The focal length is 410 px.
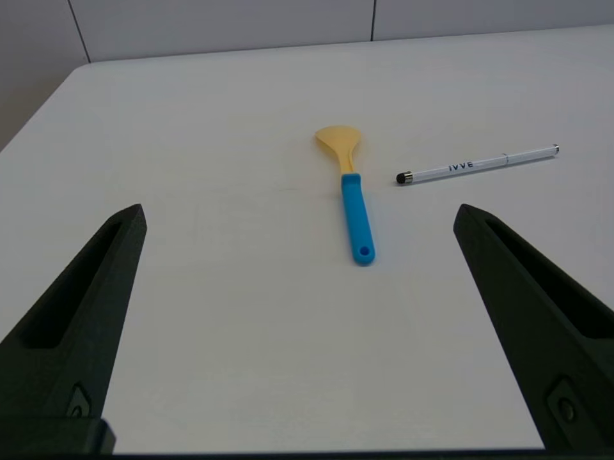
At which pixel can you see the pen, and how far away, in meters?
(477,165), 0.337 meters

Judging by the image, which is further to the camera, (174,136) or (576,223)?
(174,136)

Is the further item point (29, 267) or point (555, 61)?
point (555, 61)

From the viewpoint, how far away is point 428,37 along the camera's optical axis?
597mm

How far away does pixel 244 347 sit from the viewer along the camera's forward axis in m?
0.218

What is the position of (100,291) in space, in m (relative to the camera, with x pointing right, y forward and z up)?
(-0.042, 0.080, -0.013)

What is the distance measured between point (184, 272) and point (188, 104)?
0.862ft

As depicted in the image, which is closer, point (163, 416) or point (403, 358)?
point (163, 416)

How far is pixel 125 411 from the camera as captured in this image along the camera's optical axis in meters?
0.191

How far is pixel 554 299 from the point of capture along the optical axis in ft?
0.292

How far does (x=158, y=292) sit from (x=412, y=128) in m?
0.275

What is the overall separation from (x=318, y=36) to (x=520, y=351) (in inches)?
22.68

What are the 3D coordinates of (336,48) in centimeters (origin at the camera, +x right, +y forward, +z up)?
(4.0, 57.9, 25.2)

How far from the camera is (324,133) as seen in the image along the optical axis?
38.1 centimetres

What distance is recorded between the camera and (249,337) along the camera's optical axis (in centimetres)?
22.4

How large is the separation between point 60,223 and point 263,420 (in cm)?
22.3

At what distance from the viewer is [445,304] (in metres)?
0.239

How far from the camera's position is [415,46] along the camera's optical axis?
0.571 m
